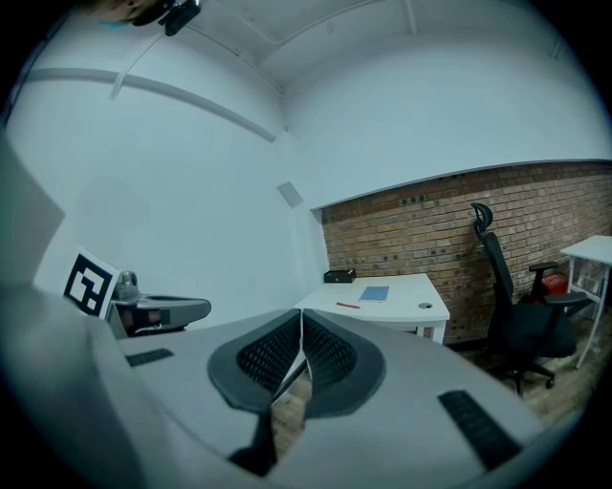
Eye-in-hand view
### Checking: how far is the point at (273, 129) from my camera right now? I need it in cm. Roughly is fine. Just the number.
113

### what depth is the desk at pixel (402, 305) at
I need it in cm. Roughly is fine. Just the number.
59

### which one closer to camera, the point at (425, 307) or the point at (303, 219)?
point at (425, 307)

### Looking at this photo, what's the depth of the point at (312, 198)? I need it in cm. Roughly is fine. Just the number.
121

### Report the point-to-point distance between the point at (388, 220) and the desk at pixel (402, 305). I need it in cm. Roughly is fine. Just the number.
67

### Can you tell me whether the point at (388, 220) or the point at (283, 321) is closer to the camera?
point at (283, 321)

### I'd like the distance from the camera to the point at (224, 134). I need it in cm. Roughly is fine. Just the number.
79

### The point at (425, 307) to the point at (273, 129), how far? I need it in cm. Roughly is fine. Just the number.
168

